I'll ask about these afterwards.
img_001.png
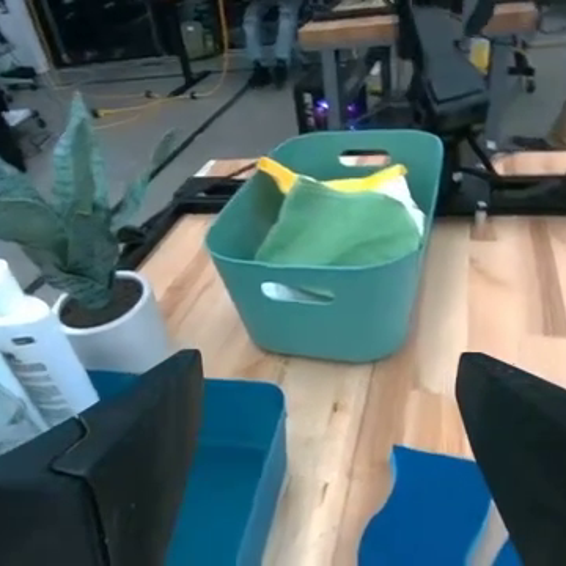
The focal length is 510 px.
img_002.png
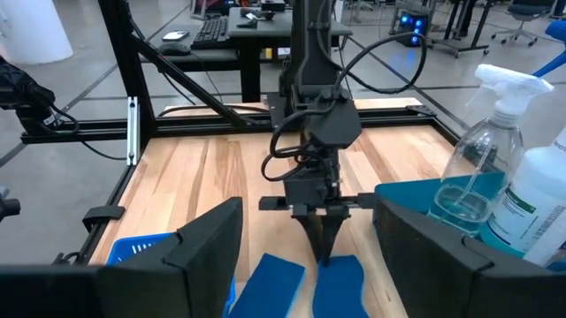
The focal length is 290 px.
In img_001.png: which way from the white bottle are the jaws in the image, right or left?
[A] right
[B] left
A
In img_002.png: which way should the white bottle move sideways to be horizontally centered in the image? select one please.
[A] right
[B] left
B
